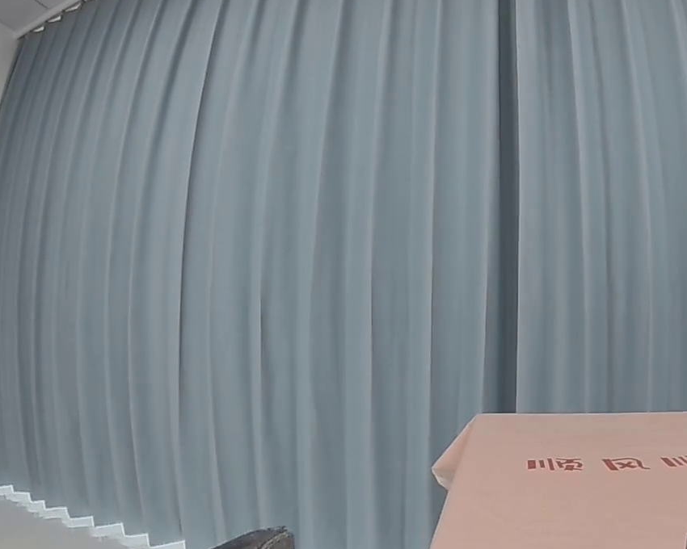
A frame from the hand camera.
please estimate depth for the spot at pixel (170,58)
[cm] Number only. 185.9
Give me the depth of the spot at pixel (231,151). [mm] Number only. 1645
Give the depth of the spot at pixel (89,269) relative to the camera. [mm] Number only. 1849
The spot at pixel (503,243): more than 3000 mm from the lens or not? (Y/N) N
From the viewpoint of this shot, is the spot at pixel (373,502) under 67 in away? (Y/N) Y
